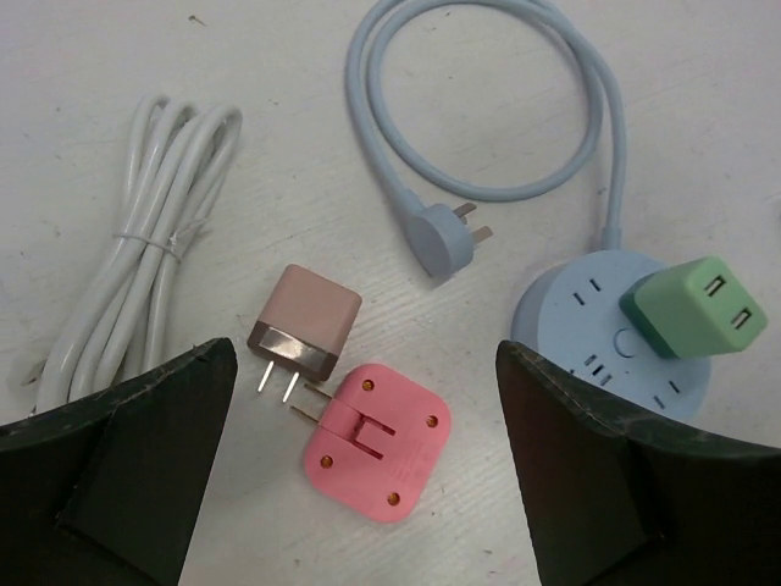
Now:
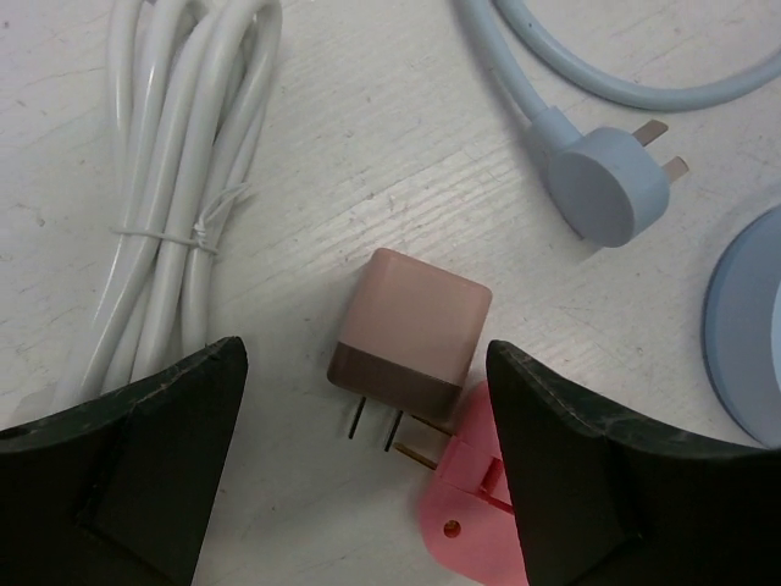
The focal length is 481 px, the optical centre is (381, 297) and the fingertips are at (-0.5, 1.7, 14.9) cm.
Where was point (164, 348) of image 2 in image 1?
[134, 324]
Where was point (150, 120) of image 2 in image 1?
[152, 171]
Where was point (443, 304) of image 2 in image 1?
[328, 301]
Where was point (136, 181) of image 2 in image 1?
[136, 205]
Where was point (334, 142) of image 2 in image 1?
[269, 201]
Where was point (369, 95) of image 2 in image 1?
[294, 174]
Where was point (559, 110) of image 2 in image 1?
[412, 191]
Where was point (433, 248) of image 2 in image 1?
[329, 273]
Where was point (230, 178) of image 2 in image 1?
[197, 213]
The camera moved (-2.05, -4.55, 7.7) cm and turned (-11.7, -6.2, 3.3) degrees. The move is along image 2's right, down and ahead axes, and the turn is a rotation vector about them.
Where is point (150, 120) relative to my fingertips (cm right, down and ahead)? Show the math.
In image 1: (152, 171)
Lens distortion: small
With the camera's turn undone = (152, 171) rotated by (11.7, 6.2, -3.3) degrees = (189, 80)
Shift in y = 80 - 120 = -40 px
Pixels from centre = 80 - 297 = -217 px
Depth = (focal length * move down - pixels from centre * move ahead) / shift = (481 * (-4.55) - (-217) * 7.7) / (-40) = (-2188.55 - (-1670.9)) / (-40) = -517.65 / (-40) = 12.9 cm
Right of the camera = (x - centre x) * depth / focal length = (150 - 381) * 12.9 / 481 = -6.2 cm
Down from the camera = (y - centre y) * depth / focal length = (120 - 297) * 12.9 / 481 = -4.7 cm
From the fingertips = (right, down, depth) - fingertips = (-6.2, -4.7, 12.9) - (-0.5, 1.7, 14.9) = (-5.7, -6.4, -2.0) cm
Between the fingers? no
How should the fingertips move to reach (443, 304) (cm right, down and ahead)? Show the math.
In image 1: (328, 301)
Lens distortion: small
With the camera's turn undone = (328, 301) rotated by (11.7, 6.2, -3.3) degrees = (377, 203)
Shift in y = 203 - 304 = -101 px
Pixels from centre = 203 - 297 = -94 px
Depth = (focal length * move down - pixels from centre * move ahead) / shift = (481 * (-4.55) - (-94) * 7.7) / (-101) = (-2188.55 - (-723.8)) / (-101) = -1464.75 / (-101) = 14.5 cm
Right of the camera = (x - centre x) * depth / focal length = (443 - 381) * 14.5 / 481 = 1.9 cm
Down from the camera = (y - centre y) * depth / focal length = (304 - 297) * 14.5 / 481 = 0.2 cm
From the fingertips = (right, down, depth) - fingertips = (1.9, 0.2, 14.5) - (-0.5, 1.7, 14.9) = (2.4, -1.5, -0.4) cm
Between the fingers? maybe
